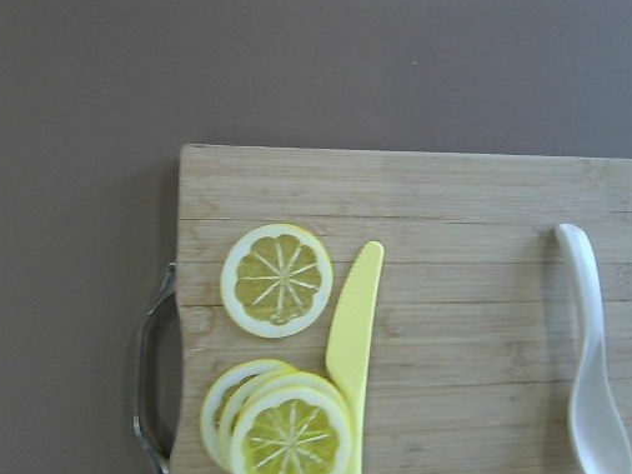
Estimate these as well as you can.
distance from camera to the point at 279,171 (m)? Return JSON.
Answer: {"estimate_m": 0.313}
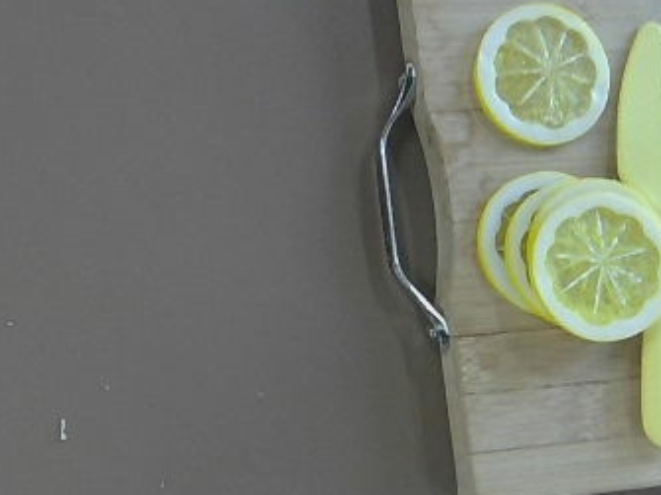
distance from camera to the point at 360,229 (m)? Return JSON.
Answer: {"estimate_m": 0.374}
